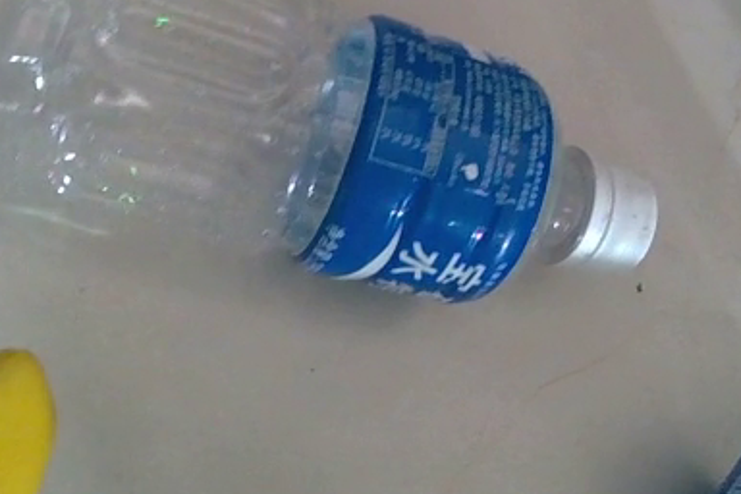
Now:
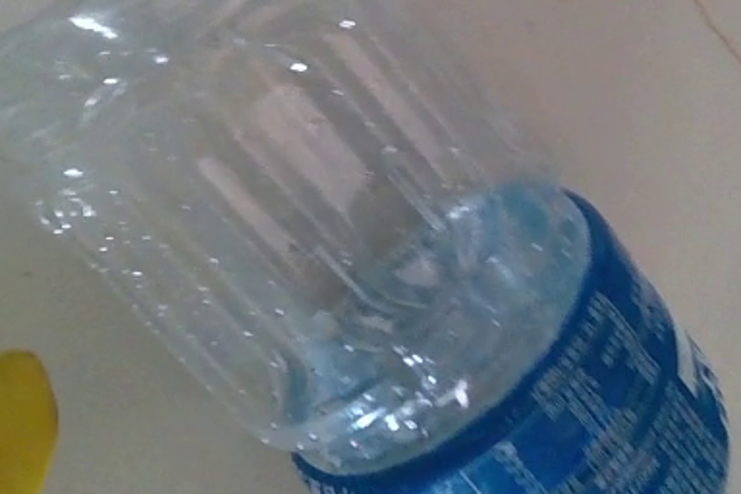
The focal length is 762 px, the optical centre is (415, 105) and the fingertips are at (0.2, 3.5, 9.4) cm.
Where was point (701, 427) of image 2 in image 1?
[503, 75]
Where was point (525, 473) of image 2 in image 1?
[405, 137]
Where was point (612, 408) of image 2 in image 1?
[432, 82]
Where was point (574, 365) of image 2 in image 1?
[391, 69]
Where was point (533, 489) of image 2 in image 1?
[417, 144]
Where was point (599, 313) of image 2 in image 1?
[390, 41]
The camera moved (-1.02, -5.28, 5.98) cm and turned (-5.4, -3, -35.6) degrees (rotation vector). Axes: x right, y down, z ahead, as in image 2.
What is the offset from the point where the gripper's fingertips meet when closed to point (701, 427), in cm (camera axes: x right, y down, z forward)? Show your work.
In image 1: (503, 75)
Lens distortion: small
Without the rotation = (503, 75) rotated by (5.4, 3, 35.6) degrees = (565, 77)
Parallax in y = 77 - 427 = -350 px
Pixels from centre = 77 - 105 = -28 px
Depth = (focal length * move down - pixels from centre * move ahead) / parallax = (762 * (-5.28) - (-28) * 5.98) / (-350) = (-4023.36 - (-167.44)) / (-350) = -3855.92 / (-350) = 11.0 cm
Right of the camera = (x - centre x) * depth / focal length = (701 - 415) * 11.0 / 762 = 4.1 cm
Down from the camera = (y - centre y) * depth / focal length = (427 - 105) * 11.0 / 762 = 4.6 cm
Offset = (right, down, depth) - fingertips = (4.1, 4.6, 11.0) - (0.2, 3.5, 9.4) = (3.9, 1.1, 1.6) cm
Between the fingers? no
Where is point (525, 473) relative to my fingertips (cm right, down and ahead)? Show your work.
In image 1: (405, 137)
Lens distortion: small
Without the rotation = (405, 137) rotated by (5.4, 3, 35.6) degrees = (447, 70)
Parallax in y = 70 - 473 = -403 px
Pixels from centre = 70 - 105 = -35 px
Depth = (focal length * move down - pixels from centre * move ahead) / parallax = (762 * (-5.28) - (-35) * 5.98) / (-403) = (-4023.36 - (-209.3)) / (-403) = -3814.06 / (-403) = 9.5 cm
Right of the camera = (x - centre x) * depth / focal length = (525 - 415) * 9.5 / 762 = 1.4 cm
Down from the camera = (y - centre y) * depth / focal length = (473 - 105) * 9.5 / 762 = 4.6 cm
Offset = (right, down, depth) - fingertips = (1.4, 4.6, 9.5) - (0.2, 3.5, 9.4) = (1.2, 1.1, 0.1) cm
Between the fingers? maybe
